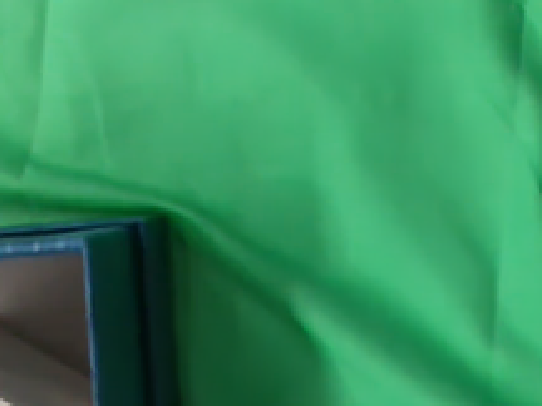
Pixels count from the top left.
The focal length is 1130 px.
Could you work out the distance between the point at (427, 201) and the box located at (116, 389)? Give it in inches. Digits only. 5.1
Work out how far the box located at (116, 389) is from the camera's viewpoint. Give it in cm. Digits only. 37.7
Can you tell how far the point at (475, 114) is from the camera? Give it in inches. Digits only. 16.4
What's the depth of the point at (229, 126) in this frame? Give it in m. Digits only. 0.431
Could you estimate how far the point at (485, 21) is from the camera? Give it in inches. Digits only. 16.3
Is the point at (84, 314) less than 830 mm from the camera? yes
